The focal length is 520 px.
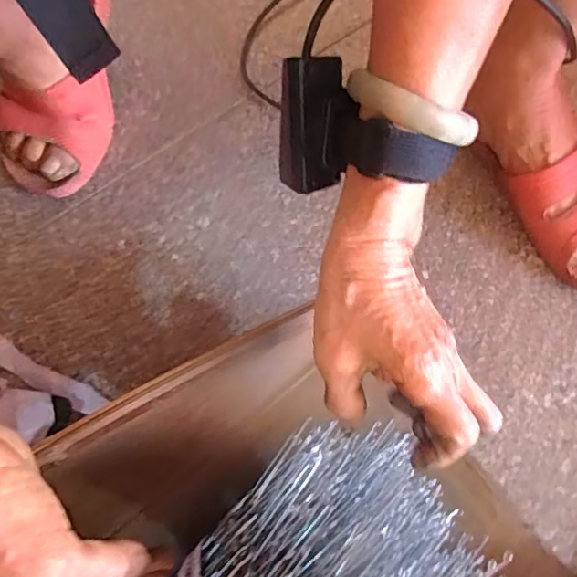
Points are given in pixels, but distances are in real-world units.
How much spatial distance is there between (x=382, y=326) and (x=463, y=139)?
0.337ft

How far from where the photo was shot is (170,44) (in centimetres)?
55.0

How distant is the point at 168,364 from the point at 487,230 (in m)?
0.299

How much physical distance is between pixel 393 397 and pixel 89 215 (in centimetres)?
32.8

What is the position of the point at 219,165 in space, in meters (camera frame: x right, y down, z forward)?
(-0.061, -0.113, 0.502)

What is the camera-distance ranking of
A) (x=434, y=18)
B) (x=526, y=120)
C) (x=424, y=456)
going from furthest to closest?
(x=526, y=120), (x=424, y=456), (x=434, y=18)

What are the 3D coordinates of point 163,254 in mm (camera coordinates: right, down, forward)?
(-107, -29, 478)

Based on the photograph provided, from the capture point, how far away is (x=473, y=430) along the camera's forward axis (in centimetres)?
25.7

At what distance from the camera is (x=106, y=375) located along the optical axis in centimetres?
45.2

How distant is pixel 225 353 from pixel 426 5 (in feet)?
0.787

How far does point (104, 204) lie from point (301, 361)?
0.804 feet

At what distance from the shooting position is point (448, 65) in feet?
0.778

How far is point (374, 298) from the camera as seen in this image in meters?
0.264

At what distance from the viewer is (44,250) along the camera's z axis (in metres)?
0.498

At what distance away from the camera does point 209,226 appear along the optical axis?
0.481 m

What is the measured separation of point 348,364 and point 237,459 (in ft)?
0.567

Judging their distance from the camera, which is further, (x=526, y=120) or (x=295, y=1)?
(x=295, y=1)

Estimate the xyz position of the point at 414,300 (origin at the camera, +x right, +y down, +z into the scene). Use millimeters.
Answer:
(68, 7, 272)

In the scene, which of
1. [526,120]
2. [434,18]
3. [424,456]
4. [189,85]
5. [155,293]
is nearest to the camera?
[434,18]

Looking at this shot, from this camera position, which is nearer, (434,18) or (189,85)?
(434,18)

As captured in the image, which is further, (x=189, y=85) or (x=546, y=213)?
(x=189, y=85)

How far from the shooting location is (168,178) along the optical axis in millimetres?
499

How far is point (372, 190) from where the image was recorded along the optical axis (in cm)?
26.1
